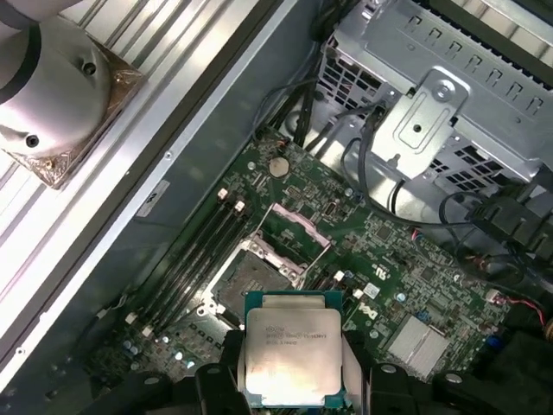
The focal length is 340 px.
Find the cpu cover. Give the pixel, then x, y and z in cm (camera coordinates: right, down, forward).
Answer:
(302,226), at (2.8, 1.5, 34.0)

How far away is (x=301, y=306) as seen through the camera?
160 millimetres

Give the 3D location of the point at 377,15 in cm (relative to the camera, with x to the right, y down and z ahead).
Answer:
(7.8, -14.8, 25.8)

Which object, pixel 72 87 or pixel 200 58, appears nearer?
pixel 72 87

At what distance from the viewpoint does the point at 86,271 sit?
0.193 meters

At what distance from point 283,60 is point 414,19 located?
4.25 inches

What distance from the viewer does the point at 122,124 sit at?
14.86 inches

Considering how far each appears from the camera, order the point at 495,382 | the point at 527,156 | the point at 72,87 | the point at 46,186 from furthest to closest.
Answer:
the point at 46,186 > the point at 72,87 > the point at 495,382 > the point at 527,156

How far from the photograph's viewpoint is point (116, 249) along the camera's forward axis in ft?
0.770

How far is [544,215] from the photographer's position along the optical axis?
10.32 inches

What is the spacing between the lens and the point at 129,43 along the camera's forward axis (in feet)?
1.252

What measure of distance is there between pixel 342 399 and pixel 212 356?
20.7 centimetres

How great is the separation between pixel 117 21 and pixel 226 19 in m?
0.125

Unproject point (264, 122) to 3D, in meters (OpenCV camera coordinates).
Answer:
(-0.010, -0.093, 0.358)

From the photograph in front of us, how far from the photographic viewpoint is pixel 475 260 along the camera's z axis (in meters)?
0.329

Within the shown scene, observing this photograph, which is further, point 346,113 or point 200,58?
point 200,58

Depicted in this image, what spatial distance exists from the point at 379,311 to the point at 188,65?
330 millimetres

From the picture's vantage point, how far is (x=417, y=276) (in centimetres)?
33.5
